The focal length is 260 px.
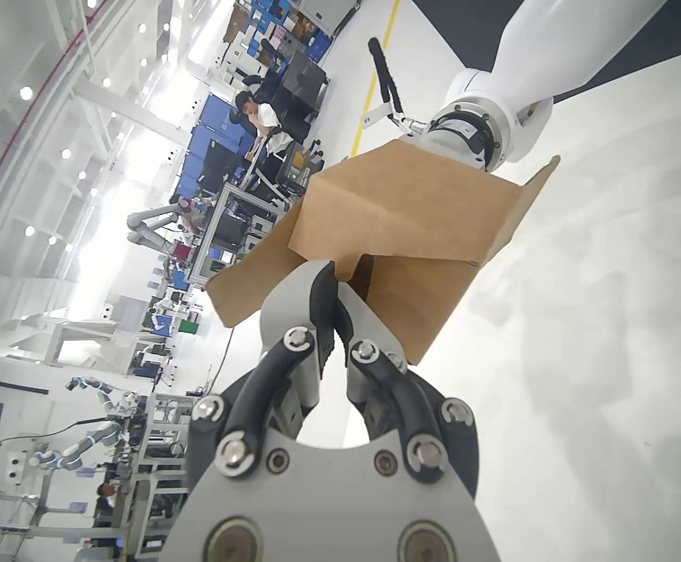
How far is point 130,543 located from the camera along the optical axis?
2.452 m

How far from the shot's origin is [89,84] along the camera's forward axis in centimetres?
490.7

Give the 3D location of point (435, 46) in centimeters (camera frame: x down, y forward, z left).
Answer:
(-193.2, 193.2, -83.8)

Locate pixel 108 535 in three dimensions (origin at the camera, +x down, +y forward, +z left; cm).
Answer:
(291.6, 255.8, 259.8)

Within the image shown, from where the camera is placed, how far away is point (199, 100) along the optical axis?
20.843 ft

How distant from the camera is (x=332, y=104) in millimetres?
3517

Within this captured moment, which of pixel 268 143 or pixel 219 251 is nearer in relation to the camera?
pixel 268 143

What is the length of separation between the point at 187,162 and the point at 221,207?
16.225 feet

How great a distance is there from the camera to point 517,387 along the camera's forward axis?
34.2 centimetres

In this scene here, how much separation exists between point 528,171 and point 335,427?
1.584m

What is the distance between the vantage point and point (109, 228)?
6534 millimetres

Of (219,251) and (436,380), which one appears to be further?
(219,251)

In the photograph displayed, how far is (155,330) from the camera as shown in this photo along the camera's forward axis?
6971mm

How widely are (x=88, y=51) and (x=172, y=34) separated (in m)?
2.324

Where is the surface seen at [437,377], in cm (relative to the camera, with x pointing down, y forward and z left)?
(16.4, 44.5, -18.7)

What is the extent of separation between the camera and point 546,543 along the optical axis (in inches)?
10.12

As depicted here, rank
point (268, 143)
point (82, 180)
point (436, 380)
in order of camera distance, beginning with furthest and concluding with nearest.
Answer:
1. point (82, 180)
2. point (268, 143)
3. point (436, 380)

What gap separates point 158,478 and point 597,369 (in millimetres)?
4052

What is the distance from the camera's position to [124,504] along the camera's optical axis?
285.4 cm

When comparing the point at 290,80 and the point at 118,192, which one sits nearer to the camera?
the point at 290,80

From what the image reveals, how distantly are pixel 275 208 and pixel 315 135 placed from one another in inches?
54.75

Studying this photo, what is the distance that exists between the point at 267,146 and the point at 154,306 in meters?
5.948

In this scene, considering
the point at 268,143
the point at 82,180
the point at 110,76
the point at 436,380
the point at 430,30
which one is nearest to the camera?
the point at 436,380
